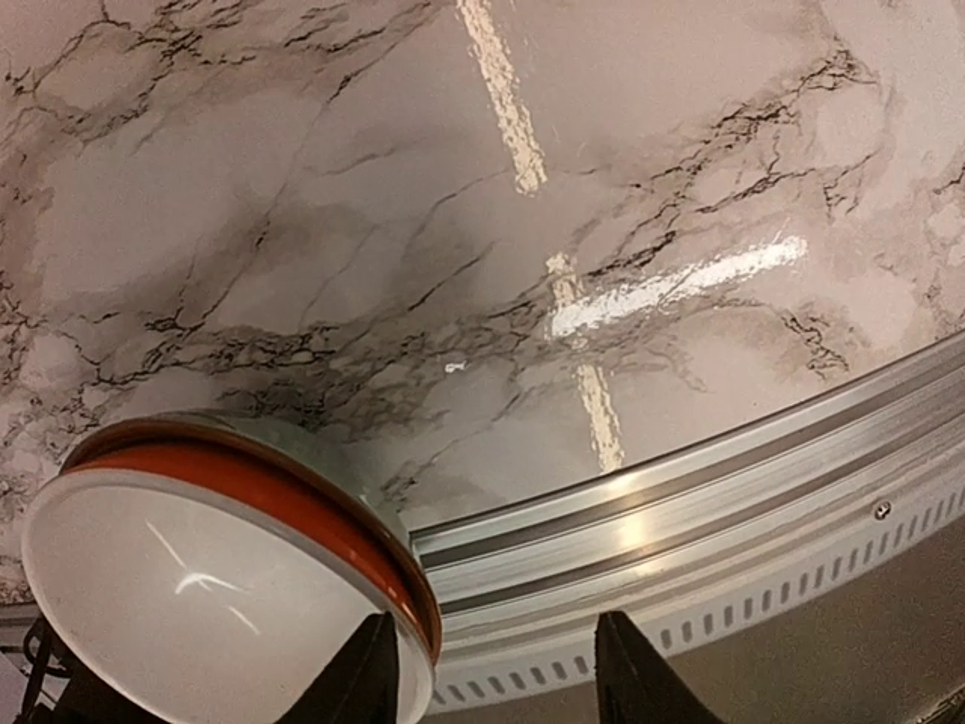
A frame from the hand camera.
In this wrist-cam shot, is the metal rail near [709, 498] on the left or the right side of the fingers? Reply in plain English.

right

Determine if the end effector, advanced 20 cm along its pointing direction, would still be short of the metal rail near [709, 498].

no

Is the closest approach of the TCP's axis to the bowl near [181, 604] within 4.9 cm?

no

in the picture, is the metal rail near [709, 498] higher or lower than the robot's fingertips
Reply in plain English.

In the picture, the metal rail near [709, 498] appears higher than the robot's fingertips.

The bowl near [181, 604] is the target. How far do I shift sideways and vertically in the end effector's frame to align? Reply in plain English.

It's 10.9 cm left and 4.5 cm down.

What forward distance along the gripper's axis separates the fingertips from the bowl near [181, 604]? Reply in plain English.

3.3 cm ahead.

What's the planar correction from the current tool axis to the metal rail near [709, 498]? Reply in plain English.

Move 8.5 cm right and 3.4 cm down.

